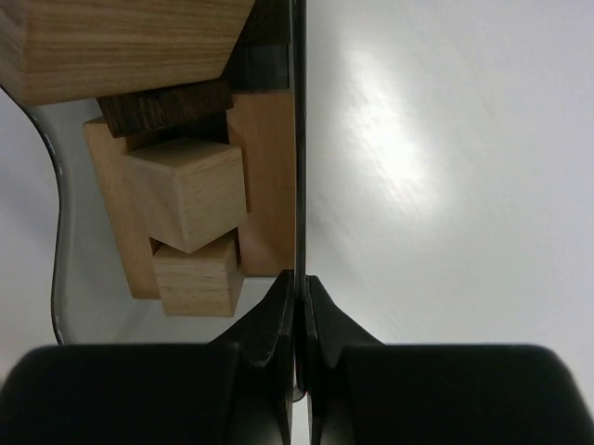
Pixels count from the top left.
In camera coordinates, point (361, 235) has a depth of 0.170 metres.
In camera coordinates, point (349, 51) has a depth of 0.132 metres.
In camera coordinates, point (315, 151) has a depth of 0.151 metres.
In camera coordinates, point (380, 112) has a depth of 0.143 metres.
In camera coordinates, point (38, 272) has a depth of 0.181 metres.
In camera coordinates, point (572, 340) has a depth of 0.201 metres.
